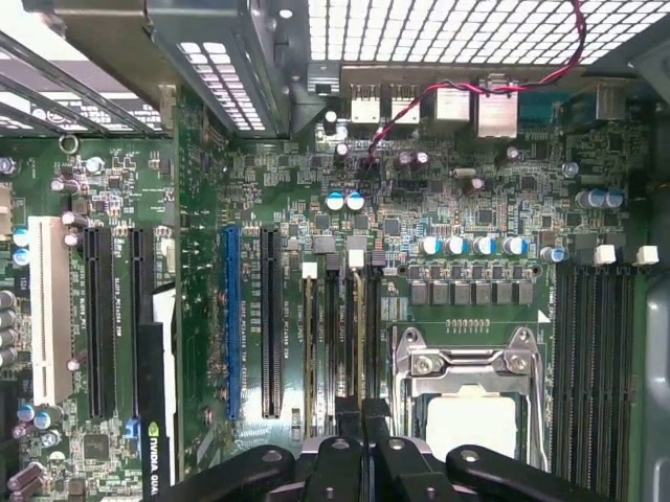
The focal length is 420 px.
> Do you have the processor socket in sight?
yes
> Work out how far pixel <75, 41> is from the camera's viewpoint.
It's about 10.0 centimetres away.
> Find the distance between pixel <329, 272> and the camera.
Approximately 18.8 centimetres.
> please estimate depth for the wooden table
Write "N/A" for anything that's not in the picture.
N/A
